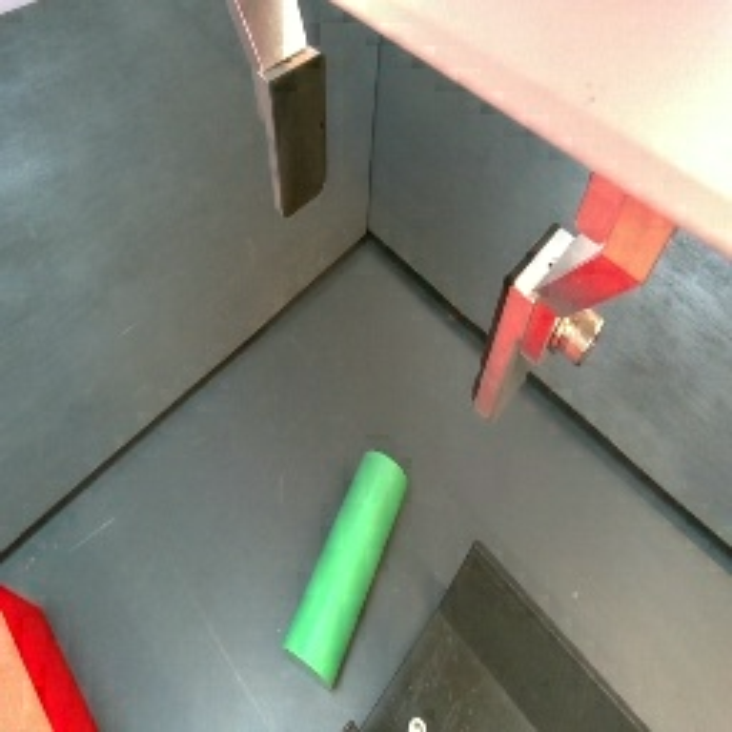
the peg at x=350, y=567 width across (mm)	33
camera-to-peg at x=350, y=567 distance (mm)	250
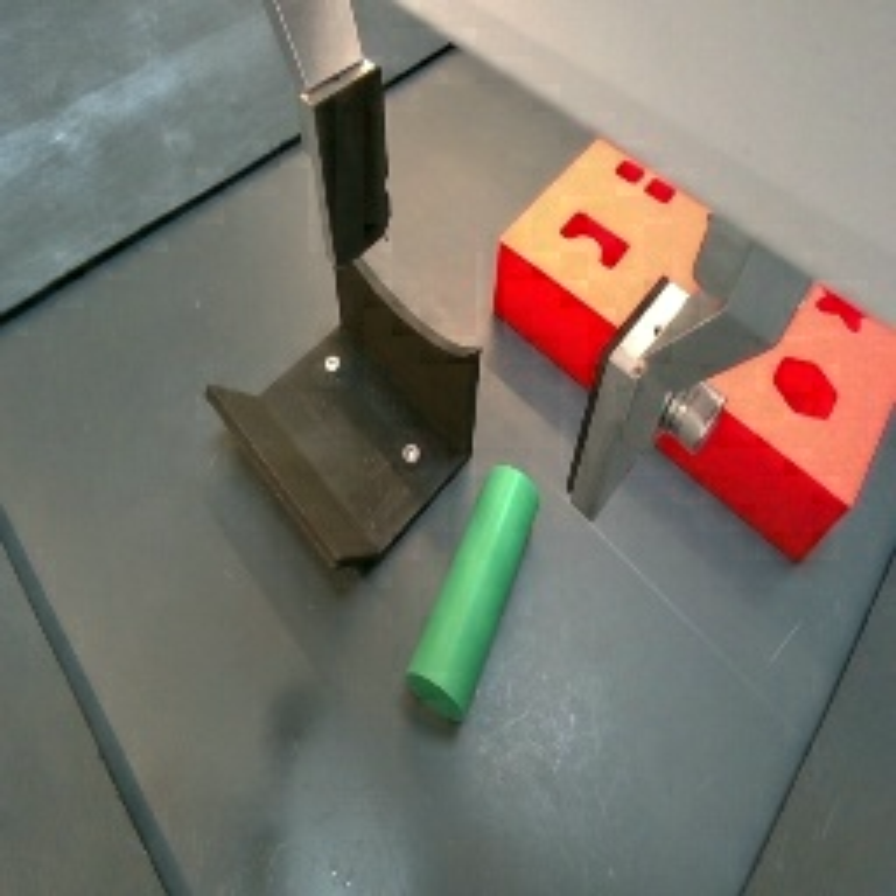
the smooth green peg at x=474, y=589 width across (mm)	33
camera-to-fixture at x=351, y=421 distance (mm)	344
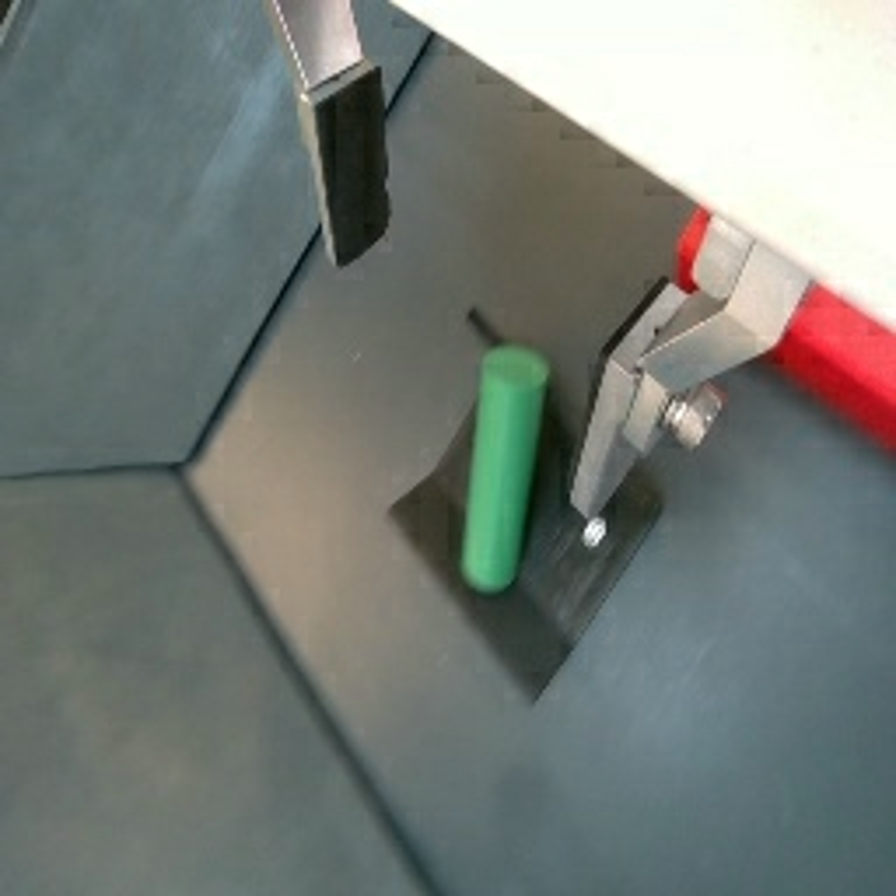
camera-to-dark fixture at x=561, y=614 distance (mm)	320
